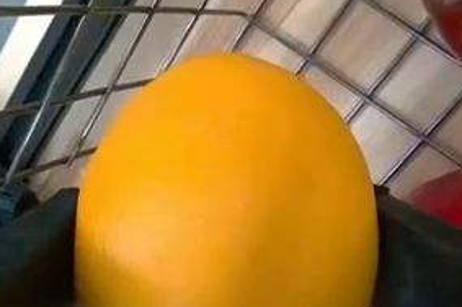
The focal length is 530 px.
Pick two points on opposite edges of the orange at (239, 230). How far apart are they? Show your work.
Real span ~ 4.9 cm
Endpoints: (77, 230), (376, 230)
Span in pixels = 376 - 77 = 299 px
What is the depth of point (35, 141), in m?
0.238
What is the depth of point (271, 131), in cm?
8.4
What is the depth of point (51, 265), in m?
0.083
